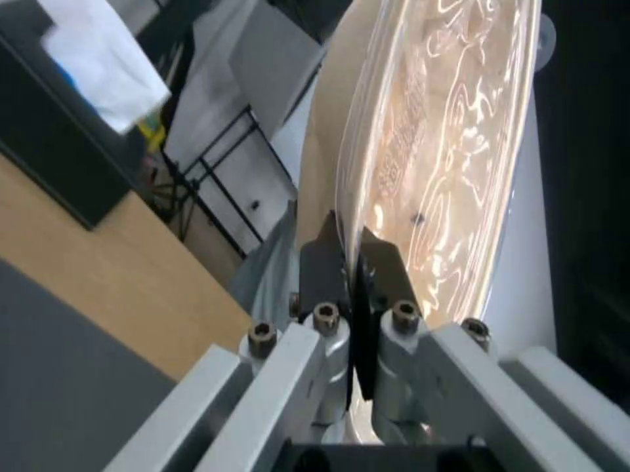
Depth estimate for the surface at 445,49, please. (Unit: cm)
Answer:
about 17.5 centimeters
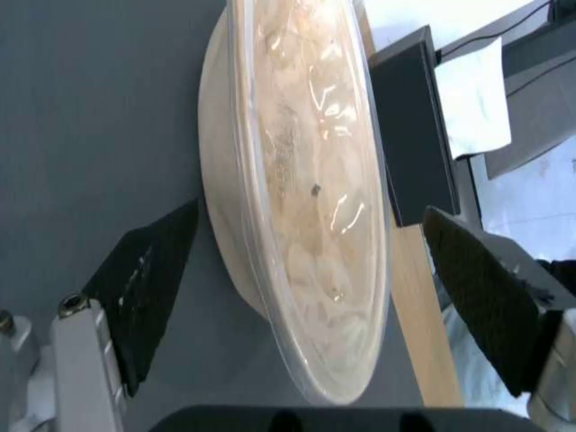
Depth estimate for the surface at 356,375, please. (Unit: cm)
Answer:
about 14.8 centimeters
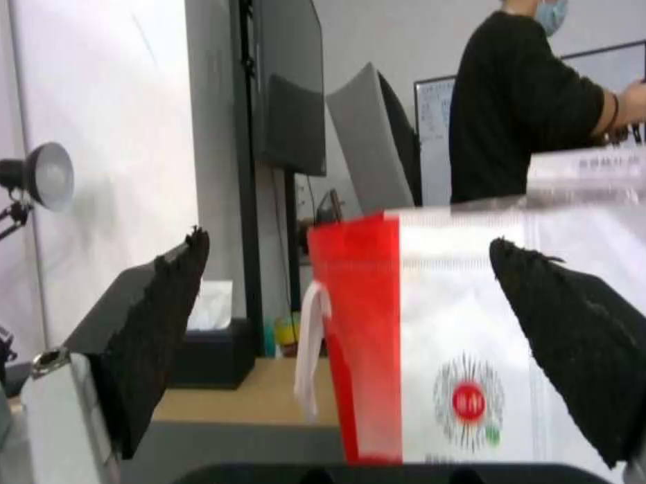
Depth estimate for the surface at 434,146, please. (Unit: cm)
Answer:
about 269.7 centimeters
